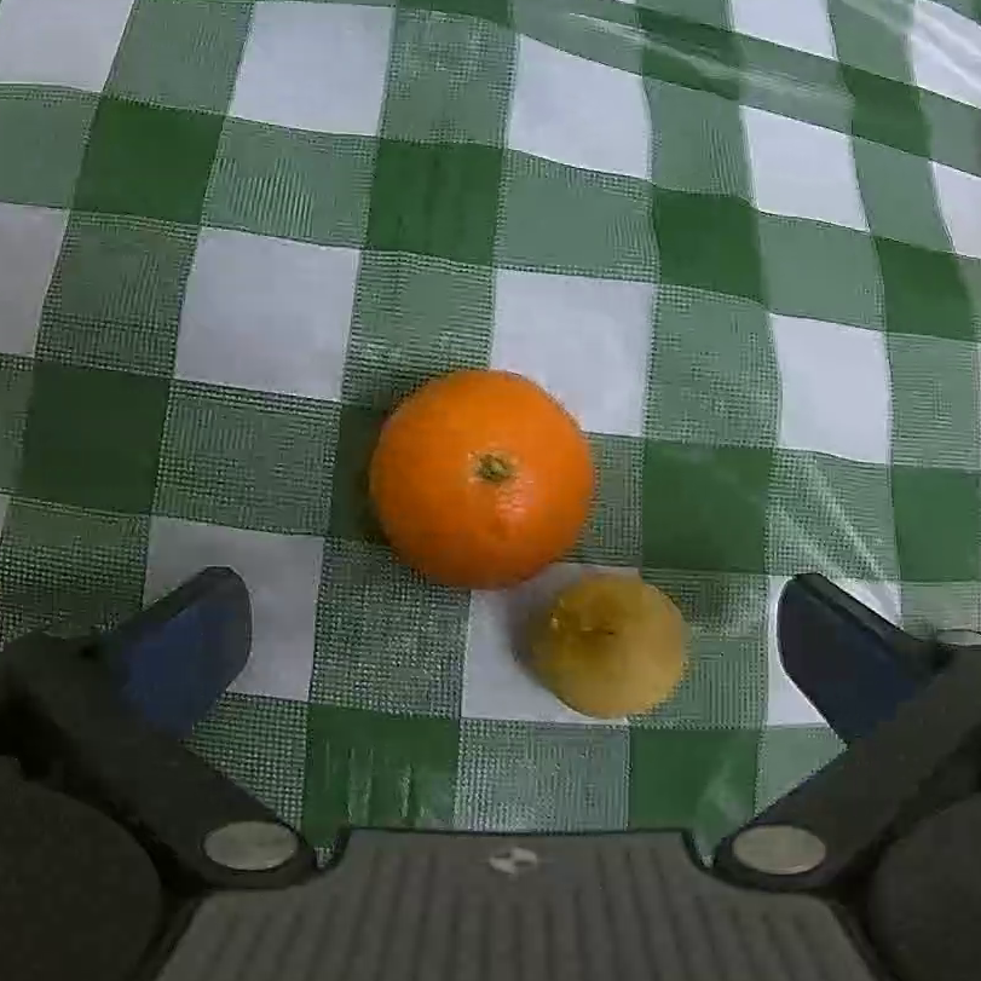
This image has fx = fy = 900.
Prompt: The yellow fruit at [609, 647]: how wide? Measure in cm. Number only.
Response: 2.6

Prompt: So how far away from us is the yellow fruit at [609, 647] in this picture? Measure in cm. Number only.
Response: 14.8

